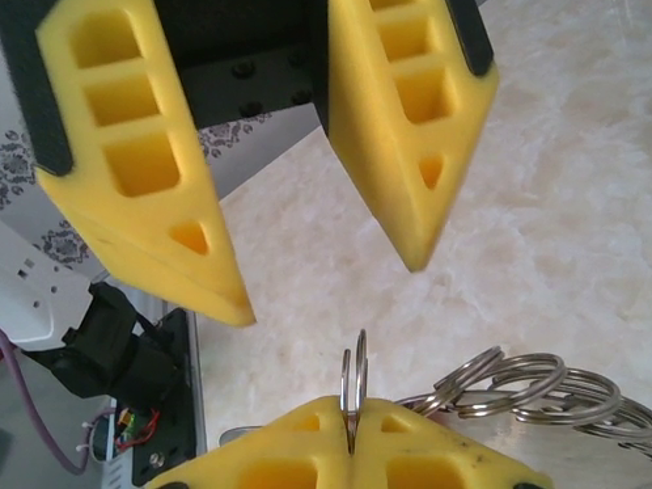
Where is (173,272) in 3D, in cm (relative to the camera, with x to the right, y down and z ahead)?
(-2.5, 0.4, 8.6)

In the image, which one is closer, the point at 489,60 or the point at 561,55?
the point at 489,60

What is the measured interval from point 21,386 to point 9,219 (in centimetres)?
38.1

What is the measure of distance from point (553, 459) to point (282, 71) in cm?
28.3

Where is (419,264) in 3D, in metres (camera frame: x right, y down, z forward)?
(0.018, 0.004, 0.096)

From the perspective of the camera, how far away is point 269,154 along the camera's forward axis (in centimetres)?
77.9

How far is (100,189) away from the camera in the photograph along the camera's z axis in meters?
0.085

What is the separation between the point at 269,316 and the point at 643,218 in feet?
1.157

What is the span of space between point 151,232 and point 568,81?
0.518 metres

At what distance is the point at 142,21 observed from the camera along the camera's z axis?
9.1 cm

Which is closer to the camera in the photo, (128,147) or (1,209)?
(128,147)

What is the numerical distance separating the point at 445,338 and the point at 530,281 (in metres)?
0.079

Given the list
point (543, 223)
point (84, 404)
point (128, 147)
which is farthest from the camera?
point (84, 404)

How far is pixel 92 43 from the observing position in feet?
0.306

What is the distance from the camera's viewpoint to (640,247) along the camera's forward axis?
35.5 centimetres

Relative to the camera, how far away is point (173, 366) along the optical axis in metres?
0.546

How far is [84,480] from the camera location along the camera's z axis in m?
0.550

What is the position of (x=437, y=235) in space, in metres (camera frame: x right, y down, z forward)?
(0.020, -0.002, 0.093)

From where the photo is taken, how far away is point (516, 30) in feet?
1.968

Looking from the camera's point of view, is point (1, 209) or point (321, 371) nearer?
point (321, 371)

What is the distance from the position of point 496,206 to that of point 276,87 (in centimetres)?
34.8

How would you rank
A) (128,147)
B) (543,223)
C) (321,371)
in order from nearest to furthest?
(128,147), (543,223), (321,371)

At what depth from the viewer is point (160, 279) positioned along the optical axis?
0.090 meters
